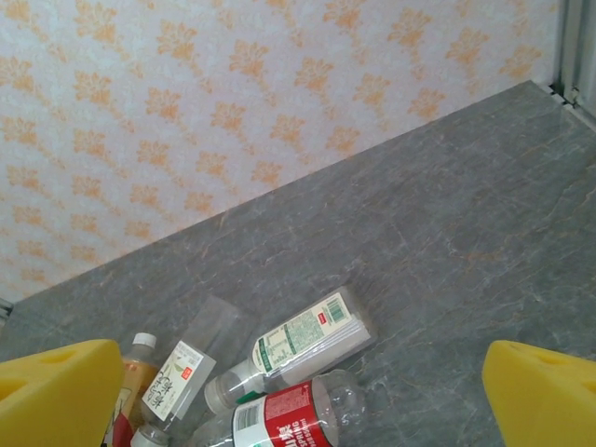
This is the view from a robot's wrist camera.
With x increasing to the right across the image, is the x-coordinate of the cream-capped plastic bottle at (330, 331) less than that of the white label at (162, 395)? Return JSON.
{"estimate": "no"}
Seen from in front of a backlit sign showing this photo, does the cream-capped plastic bottle at (330, 331) appear to the right or left of the white label at (162, 395)? Return JSON.
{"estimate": "right"}
A curtain is lowered over the photo from its top edge. Which of the cream-capped plastic bottle at (330, 331) or the red label at (292, 426) gets covered first? Return JSON.
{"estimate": "the cream-capped plastic bottle"}
